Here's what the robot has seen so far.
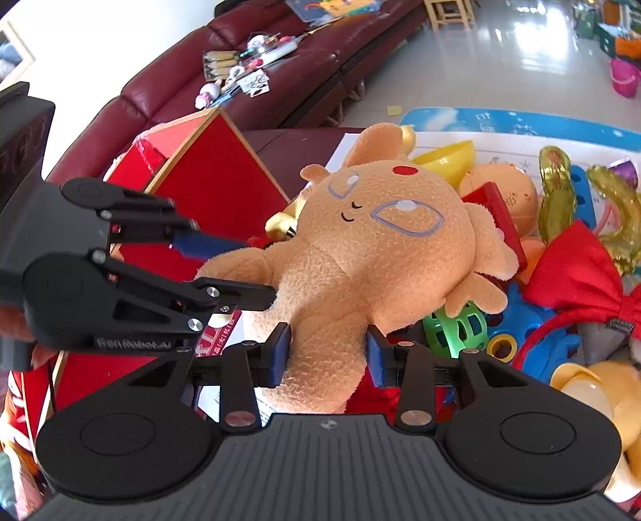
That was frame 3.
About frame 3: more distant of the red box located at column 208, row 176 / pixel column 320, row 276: the red box located at column 208, row 176
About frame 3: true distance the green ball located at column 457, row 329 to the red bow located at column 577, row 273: 4.0 inches
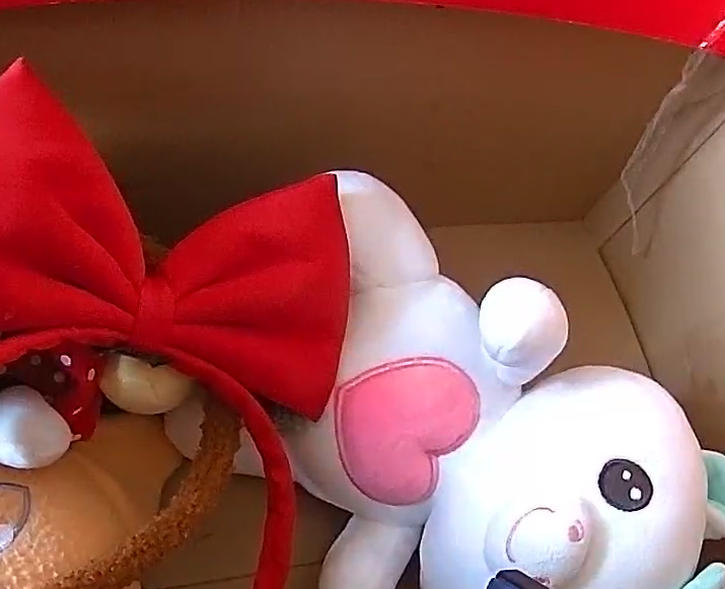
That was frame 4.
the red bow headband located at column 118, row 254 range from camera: 7.3 inches
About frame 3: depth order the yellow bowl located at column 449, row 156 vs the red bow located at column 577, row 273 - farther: the yellow bowl
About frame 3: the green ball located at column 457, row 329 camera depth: 6.9 inches
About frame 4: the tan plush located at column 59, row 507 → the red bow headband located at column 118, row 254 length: 2.9 inches
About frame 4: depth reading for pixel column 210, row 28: 9.8 inches
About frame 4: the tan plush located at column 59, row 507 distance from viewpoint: 7.6 inches
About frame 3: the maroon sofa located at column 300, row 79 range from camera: 44.6 inches
